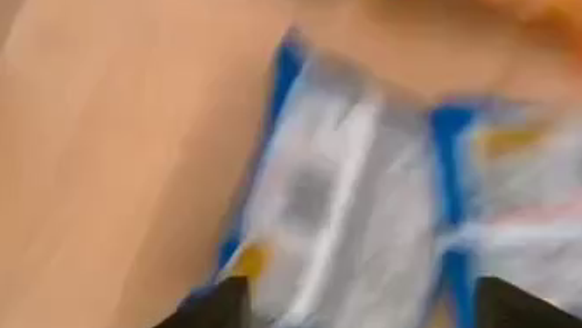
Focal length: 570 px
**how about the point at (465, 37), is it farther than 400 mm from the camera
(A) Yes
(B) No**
B

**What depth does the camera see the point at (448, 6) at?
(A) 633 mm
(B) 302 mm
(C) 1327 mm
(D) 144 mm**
B

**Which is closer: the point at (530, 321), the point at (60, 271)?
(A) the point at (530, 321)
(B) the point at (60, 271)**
A

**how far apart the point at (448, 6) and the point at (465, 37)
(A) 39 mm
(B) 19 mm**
B

